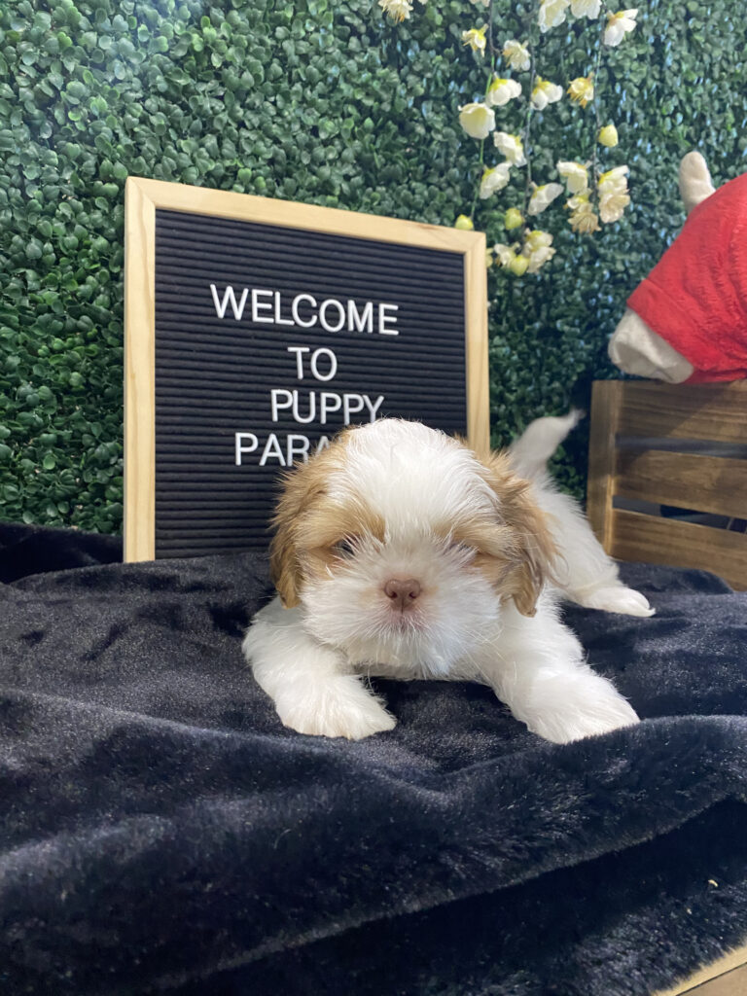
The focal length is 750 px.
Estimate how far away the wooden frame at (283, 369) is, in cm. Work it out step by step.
Endpoints: (185, 184), (185, 558)
Physical size ≈ 25.6 cm
Size in the image = 558 - 184 = 374 px
Depth = focal length · physical size / size in the image = 750 · 25.6 / 374 = 51.3 cm
